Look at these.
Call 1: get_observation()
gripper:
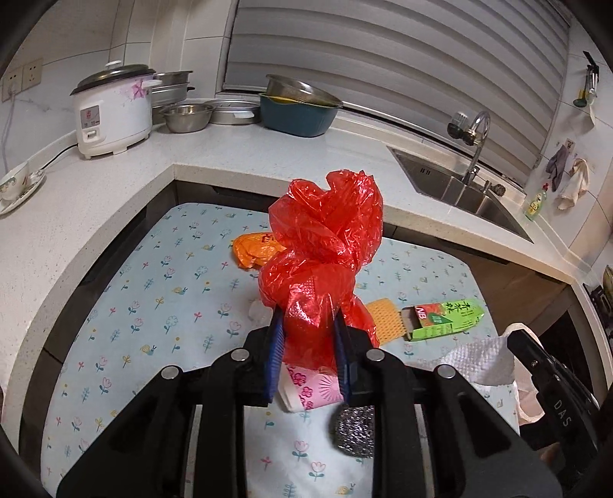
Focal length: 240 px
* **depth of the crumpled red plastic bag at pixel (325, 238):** 14.6 centimeters
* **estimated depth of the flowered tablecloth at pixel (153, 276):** 30.1 centimeters
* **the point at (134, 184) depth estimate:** 34.0 centimeters
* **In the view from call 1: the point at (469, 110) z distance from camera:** 74.5 centimeters
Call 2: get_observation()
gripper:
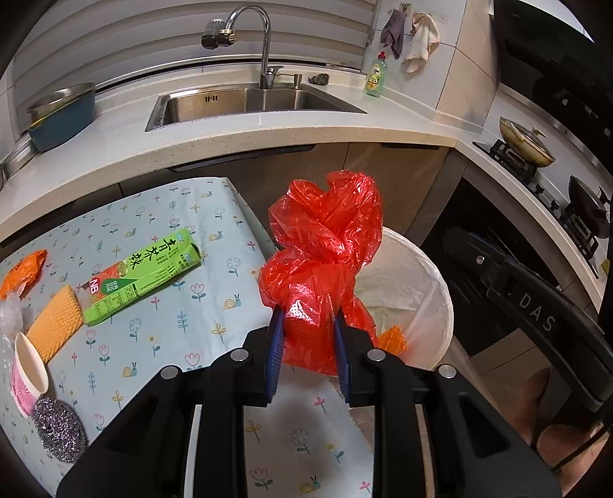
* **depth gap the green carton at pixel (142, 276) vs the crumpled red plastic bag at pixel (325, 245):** 6.7 centimeters
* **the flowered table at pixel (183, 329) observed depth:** 20.2 centimeters
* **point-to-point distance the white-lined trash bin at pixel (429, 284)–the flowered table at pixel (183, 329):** 34.7 centimeters
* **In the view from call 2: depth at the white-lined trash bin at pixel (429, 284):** 33.9 centimeters
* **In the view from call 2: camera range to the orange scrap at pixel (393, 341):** 34.8 centimeters
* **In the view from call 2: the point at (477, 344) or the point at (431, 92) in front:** The point at (431, 92)
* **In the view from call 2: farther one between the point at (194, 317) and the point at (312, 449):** The point at (194, 317)
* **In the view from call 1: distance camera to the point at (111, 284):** 26.9 centimeters
